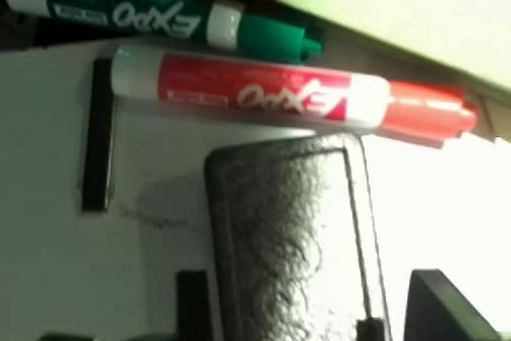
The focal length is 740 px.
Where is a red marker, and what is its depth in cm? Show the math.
Pixel: (336, 100)
Opposite edges: (112, 71), (474, 118)
Size in pixels = sqrt((474 - 112)**2 + (118 - 71)**2) = 365 px
Physical size ~ 12.1 cm
Depth = focal length * physical size / size in pixels = 740 * 12.1 / 365 = 24.5 cm
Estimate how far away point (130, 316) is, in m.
0.26
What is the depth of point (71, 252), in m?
0.27
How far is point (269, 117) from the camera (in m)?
0.25
